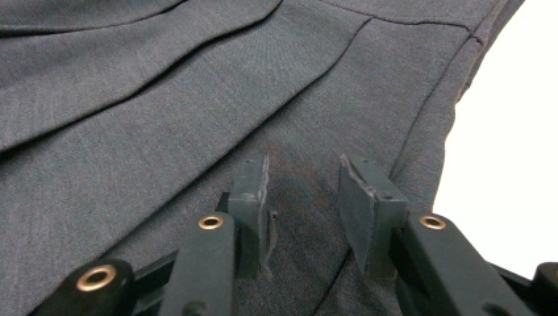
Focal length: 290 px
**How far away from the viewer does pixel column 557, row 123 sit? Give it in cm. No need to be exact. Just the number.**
15

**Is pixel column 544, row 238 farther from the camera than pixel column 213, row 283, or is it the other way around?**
pixel column 544, row 238

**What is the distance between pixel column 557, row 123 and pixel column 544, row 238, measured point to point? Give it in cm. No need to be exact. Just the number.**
7

